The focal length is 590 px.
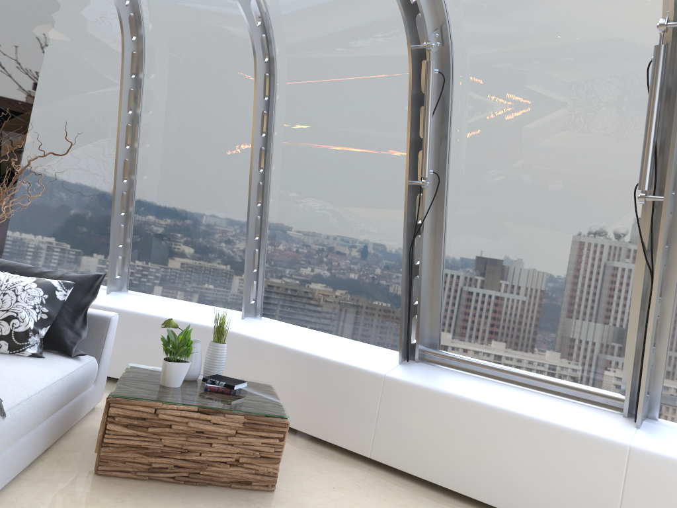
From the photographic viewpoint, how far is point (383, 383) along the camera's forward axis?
13.2 ft

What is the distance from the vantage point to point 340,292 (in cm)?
482

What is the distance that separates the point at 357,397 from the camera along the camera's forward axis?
13.5 ft

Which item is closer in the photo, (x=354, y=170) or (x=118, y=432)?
(x=118, y=432)

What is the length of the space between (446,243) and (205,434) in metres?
2.09

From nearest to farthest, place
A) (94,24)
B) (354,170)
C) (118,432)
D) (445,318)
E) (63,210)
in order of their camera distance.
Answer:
(118,432)
(445,318)
(354,170)
(94,24)
(63,210)

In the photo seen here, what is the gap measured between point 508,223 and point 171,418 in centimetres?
241

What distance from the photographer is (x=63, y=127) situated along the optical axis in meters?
5.19

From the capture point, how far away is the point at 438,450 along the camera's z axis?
3734 mm

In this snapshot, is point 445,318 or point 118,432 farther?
point 445,318

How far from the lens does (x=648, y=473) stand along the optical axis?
10.1 ft

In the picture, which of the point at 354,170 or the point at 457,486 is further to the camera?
the point at 354,170

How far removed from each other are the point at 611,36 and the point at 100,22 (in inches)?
154

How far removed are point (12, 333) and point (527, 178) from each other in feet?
10.7

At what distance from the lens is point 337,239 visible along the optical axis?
15.6 feet

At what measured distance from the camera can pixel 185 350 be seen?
350 centimetres

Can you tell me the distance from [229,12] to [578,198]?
9.75 feet

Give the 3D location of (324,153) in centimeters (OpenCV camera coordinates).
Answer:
(-11, -81, 471)

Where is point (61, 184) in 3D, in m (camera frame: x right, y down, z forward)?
(-2.51, -0.63, 5.32)

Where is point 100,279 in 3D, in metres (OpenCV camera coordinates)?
(-1.63, 0.17, 4.02)

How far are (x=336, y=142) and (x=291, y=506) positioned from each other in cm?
269

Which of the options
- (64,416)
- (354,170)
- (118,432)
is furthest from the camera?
(354,170)

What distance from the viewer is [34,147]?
17.2 ft
